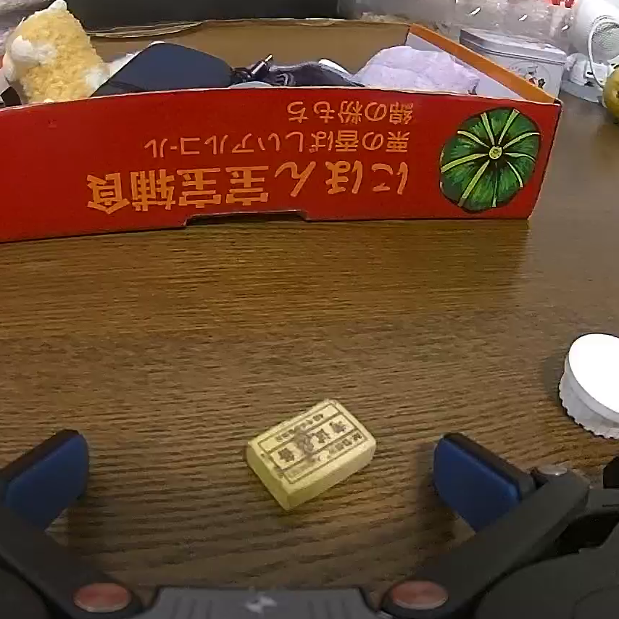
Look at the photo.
(1) A scanner reads this picture one horizontal line at a time, beginning with the top line. Which of the plush toy or the small yellow block near (310, 463) does it reach first?
Solution: the plush toy
(2) With only the camera's flash lighting them and equally reflective surfaces, which should I tell someone will look brighter, the small yellow block near (310, 463) or the plush toy?
Solution: the small yellow block
(3) When passing the plush toy over to the small yellow block near (310, 463), does the object travel rightward in the photo?
Solution: yes
(4) If the small yellow block near (310, 463) got shoved toward the plush toy, would it move to the right from the camera's view?
Solution: no
(5) With y measured downward from the top of the image, whose center has the lower y number, the plush toy or the small yellow block near (310, 463)?
Solution: the plush toy
